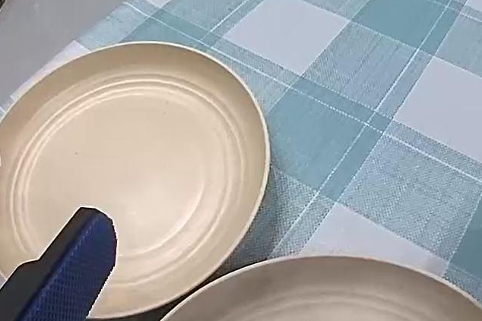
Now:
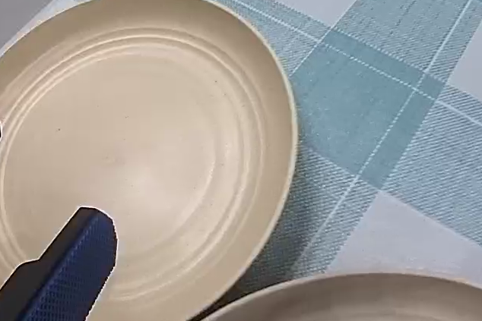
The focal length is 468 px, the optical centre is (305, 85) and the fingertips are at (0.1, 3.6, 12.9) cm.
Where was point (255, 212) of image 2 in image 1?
[235, 217]
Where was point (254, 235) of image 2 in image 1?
[234, 234]
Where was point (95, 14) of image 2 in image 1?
[105, 61]
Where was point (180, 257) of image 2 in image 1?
[171, 256]
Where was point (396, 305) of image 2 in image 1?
[346, 282]
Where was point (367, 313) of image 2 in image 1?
[325, 290]
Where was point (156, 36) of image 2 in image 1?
[157, 80]
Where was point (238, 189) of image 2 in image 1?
[223, 199]
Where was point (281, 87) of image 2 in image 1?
[258, 123]
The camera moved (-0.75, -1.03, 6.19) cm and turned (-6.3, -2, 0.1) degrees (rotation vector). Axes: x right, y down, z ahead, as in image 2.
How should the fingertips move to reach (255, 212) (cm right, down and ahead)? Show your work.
In image 1: (235, 217)
Lens distortion: small
Corrected for the turn = (235, 217) rotated by (6.3, 2, -0.1) degrees = (253, 163)
Shift in y = 163 - 212 = -49 px
Pixels from centre = 163 - 85 = 78 px
Depth = (focal length * move down - pixels from centre * move ahead) / shift = (468 * (-1.03) - 78 * 6.19) / (-49) = (-482.04 - 482.82) / (-49) = -964.86 / (-49) = 19.7 cm
Right of the camera: about -2.2 cm
Down from the camera: about 5.5 cm
From the fingertips = (right, down, depth) - fingertips = (-2.2, 5.5, 19.7) - (0.1, 3.6, 12.9) = (-2.3, 1.9, 6.8) cm
Would the fingertips close on that exact spot? no
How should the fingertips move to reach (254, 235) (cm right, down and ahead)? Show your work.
In image 1: (234, 234)
Lens distortion: small
Corrected for the turn = (234, 234) rotated by (6.3, 2, -0.1) degrees = (253, 179)
Shift in y = 179 - 235 = -56 px
Pixels from centre = 179 - 85 = 94 px
Depth = (focal length * move down - pixels from centre * move ahead) / shift = (468 * (-1.03) - 94 * 6.19) / (-56) = (-482.04 - 581.86) / (-56) = -1063.9 / (-56) = 19.0 cm
Right of the camera: about -2.2 cm
Down from the camera: about 6.3 cm
From the fingertips = (right, down, depth) - fingertips = (-2.2, 6.3, 19.0) - (0.1, 3.6, 12.9) = (-2.3, 2.7, 6.1) cm
Would the fingertips close on that exact spot? no
